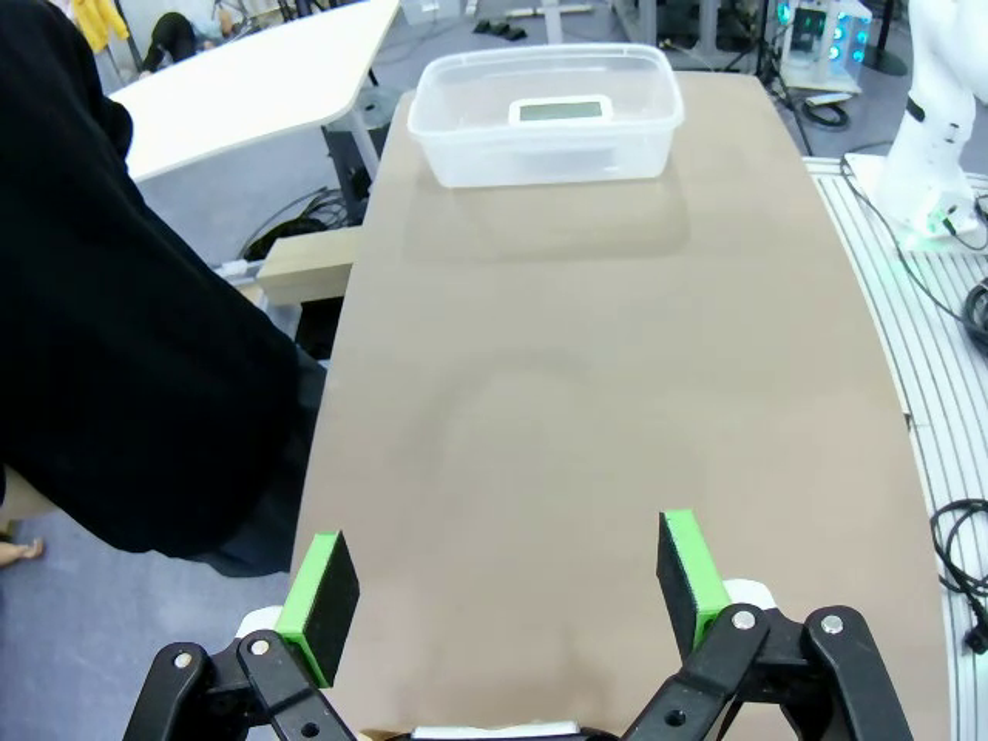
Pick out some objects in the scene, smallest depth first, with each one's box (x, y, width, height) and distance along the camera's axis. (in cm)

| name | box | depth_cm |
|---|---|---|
| white table | [806, 159, 182, 582] | 60.7 |
| clear plastic bin | [409, 43, 275, 144] | 67.5 |
| white table | [111, 0, 287, 182] | 97.2 |

